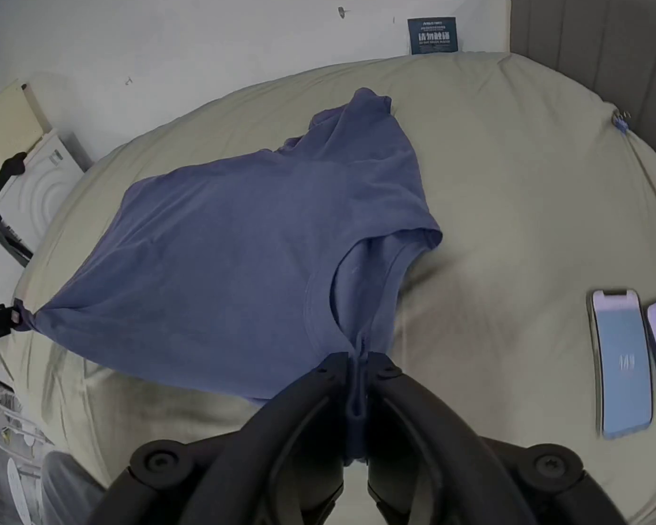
Given 9cm, is the point at (537,416) nearer the camera than that? Format: JSON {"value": false}
Any idea how far the point at (240,51) is from the point at (412,34)? Give it in cm. Round it. Format: JSON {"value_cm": 64}
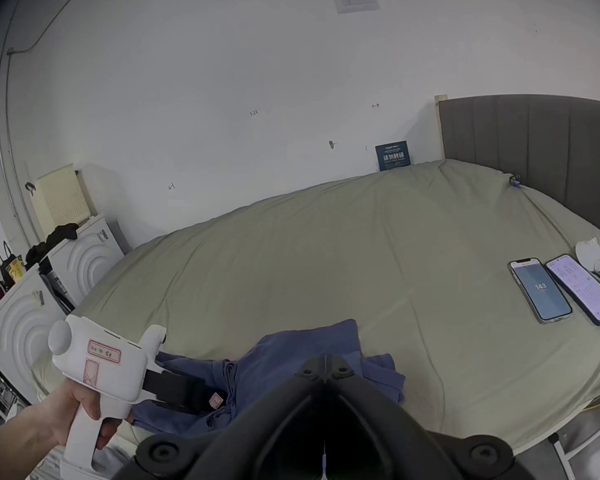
Given 22cm, is the point at (157,322) nearer the camera than that? Format: JSON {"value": false}
Any idea how far the point at (163,383) is from the point at (471,343)? Give it in cm. Round it. Format: JSON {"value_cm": 39}
